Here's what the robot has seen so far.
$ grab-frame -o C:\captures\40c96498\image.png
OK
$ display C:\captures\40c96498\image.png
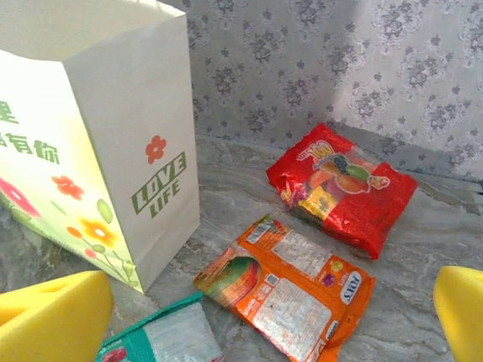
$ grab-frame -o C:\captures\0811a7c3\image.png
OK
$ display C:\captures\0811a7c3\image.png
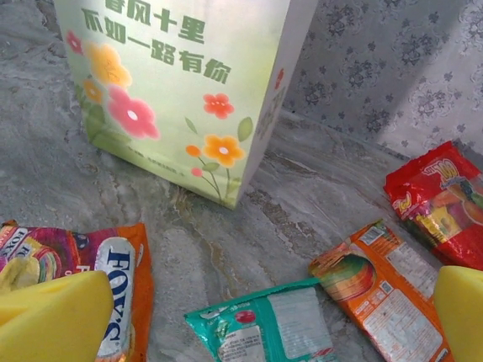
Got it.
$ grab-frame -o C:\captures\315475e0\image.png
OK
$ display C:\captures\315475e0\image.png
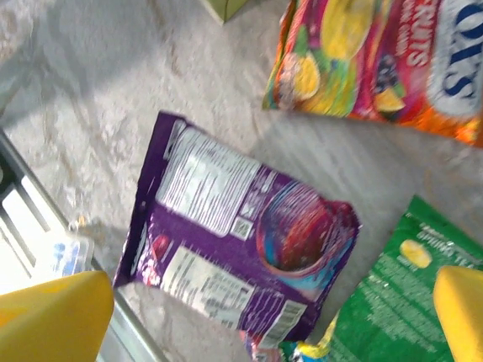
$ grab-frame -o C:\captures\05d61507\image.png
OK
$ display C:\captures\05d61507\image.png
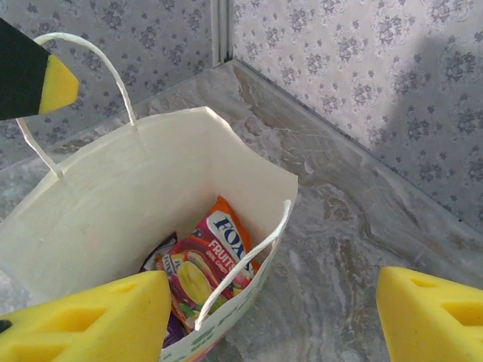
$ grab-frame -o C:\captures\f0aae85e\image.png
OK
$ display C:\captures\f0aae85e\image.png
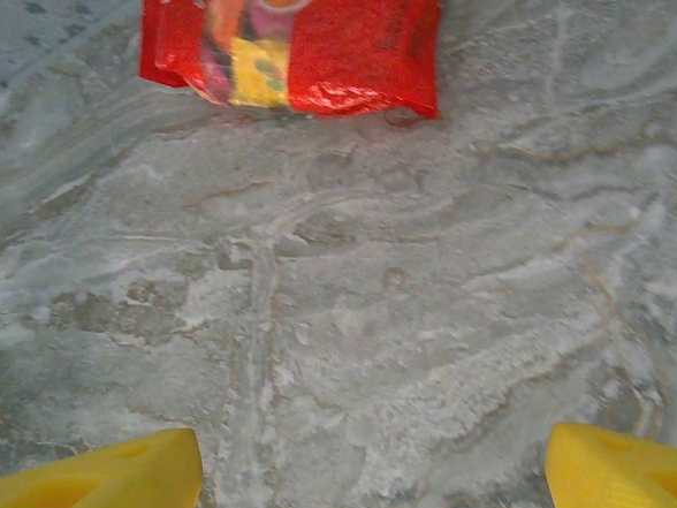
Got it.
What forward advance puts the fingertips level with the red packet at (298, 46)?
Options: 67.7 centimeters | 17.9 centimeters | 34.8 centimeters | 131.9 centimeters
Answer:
17.9 centimeters
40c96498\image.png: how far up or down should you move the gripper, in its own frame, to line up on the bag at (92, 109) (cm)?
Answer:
1.2 centimeters up
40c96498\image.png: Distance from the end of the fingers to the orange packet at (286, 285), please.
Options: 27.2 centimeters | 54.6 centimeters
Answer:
27.2 centimeters
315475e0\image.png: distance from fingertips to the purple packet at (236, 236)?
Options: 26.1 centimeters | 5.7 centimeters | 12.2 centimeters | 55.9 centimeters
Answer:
12.2 centimeters
